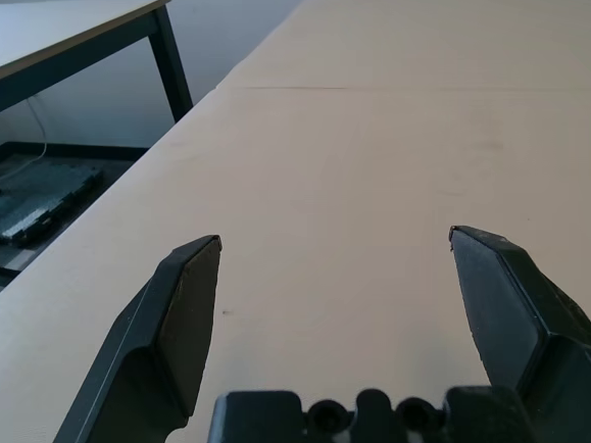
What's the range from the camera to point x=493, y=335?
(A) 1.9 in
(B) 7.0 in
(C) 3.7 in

C

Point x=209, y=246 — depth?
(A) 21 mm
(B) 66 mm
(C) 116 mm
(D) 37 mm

C

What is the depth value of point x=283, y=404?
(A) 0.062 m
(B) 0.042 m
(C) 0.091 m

A

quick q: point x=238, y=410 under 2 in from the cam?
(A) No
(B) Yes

A

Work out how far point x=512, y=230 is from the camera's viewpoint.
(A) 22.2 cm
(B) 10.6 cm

A

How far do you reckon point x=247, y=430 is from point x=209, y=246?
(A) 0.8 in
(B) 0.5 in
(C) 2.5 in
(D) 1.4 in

C

